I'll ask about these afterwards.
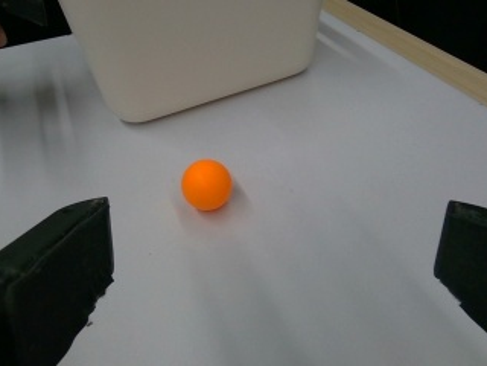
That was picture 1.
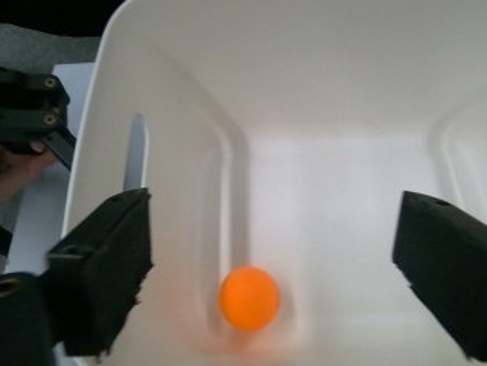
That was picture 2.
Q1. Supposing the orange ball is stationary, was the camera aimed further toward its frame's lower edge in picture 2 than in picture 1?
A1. No

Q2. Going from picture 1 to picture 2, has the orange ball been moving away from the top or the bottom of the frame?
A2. The top

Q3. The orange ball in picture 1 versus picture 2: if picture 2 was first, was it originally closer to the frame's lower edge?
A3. Yes

